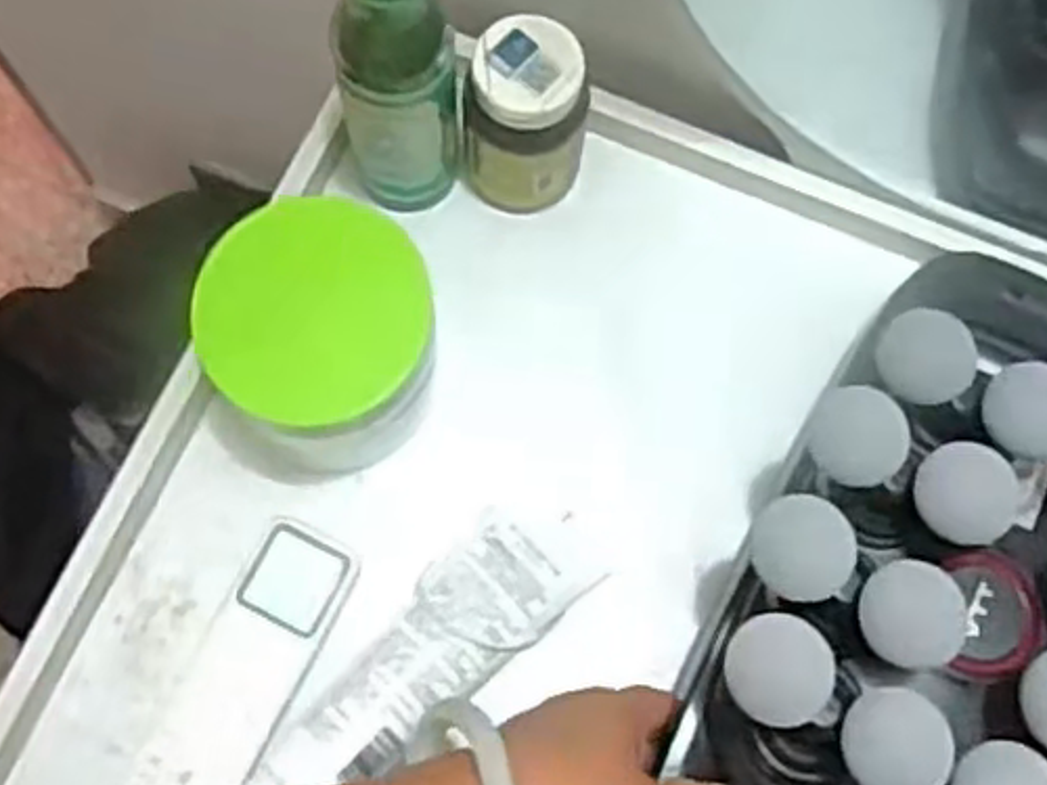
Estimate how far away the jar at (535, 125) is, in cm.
55.5
